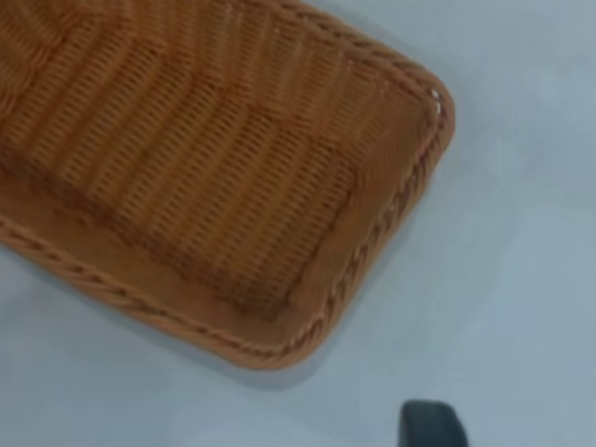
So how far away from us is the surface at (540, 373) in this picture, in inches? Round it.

The surface at (540, 373) sits about 21 inches away.

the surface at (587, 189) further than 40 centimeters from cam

Yes.

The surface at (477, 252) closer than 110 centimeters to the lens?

Yes.

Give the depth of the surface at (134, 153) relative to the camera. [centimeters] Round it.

56 centimeters from the camera.

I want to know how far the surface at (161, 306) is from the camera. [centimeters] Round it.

The surface at (161, 306) sits about 44 centimeters away.

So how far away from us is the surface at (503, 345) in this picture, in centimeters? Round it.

Estimated at 53 centimeters.

